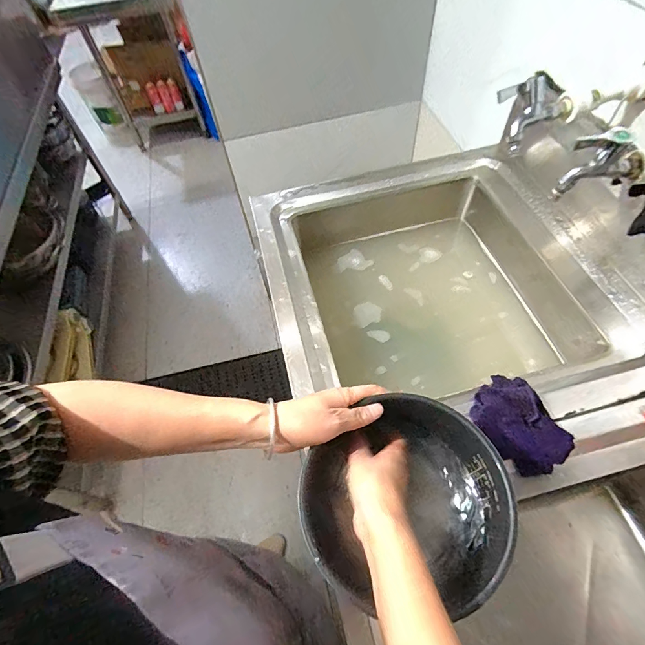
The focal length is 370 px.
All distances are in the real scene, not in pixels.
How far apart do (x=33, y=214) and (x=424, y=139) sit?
58.78 inches

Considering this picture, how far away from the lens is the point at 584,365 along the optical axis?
545 millimetres

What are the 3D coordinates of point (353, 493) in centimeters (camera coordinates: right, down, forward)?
(3.0, 16.5, 34.8)

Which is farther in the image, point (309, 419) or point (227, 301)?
point (227, 301)

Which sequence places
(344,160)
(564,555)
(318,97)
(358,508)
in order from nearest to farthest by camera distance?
(358,508) < (564,555) < (318,97) < (344,160)

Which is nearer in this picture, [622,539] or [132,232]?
[622,539]

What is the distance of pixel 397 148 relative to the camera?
5.041 feet

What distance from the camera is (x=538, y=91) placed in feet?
1.766

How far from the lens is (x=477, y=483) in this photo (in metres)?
0.406

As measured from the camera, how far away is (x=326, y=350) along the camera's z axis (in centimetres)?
58.2

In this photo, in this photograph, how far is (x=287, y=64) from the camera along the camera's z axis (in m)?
1.003

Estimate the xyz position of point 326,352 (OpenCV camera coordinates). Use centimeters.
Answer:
(0.7, 4.9, 58.4)

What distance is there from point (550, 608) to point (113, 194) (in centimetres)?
257.1

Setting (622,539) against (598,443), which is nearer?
(598,443)

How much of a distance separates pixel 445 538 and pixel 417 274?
544mm

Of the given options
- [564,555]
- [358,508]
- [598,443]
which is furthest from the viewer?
[564,555]

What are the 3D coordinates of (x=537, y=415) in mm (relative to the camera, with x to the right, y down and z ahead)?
(270, 117, 460)

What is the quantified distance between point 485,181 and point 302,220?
428 mm

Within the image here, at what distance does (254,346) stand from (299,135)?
91.7cm

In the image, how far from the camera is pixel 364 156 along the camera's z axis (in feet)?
4.989

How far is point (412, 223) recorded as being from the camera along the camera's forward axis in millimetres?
905

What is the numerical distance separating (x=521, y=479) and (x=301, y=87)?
1.153m

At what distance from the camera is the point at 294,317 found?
1.996 feet
